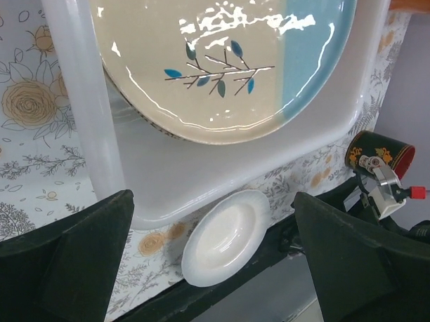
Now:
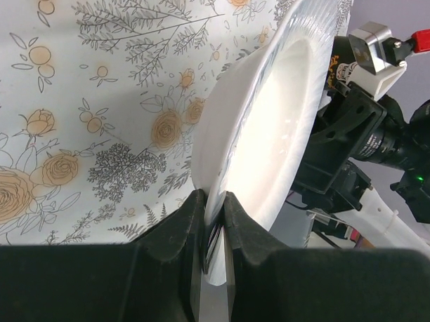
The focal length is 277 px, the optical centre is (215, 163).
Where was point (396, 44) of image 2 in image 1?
moved
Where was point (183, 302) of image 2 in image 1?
on the gripper
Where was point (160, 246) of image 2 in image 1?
on the gripper
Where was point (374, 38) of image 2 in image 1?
moved
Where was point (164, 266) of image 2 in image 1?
on the gripper
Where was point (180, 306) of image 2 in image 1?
on the gripper
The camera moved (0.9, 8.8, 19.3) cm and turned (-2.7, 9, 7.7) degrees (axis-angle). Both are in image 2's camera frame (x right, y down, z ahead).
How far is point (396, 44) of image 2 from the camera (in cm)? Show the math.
Same point in image 1: it moved, so can't triangulate
Depth by eye ≈ 24.3 cm
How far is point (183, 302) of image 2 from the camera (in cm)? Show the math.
Same point in image 1: it moves with the camera, so can't triangulate
Depth by eye ≈ 6.3 cm
